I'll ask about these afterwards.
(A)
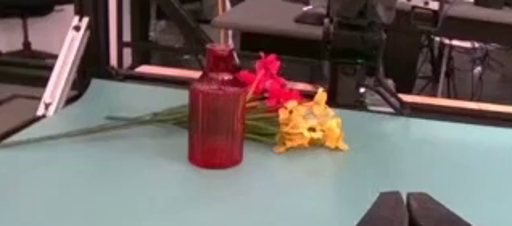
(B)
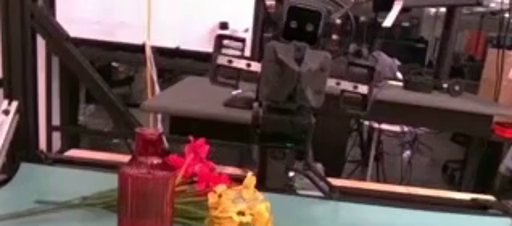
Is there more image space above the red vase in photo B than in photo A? yes
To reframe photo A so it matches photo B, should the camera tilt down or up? up
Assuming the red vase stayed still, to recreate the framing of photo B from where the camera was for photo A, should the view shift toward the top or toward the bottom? toward the top
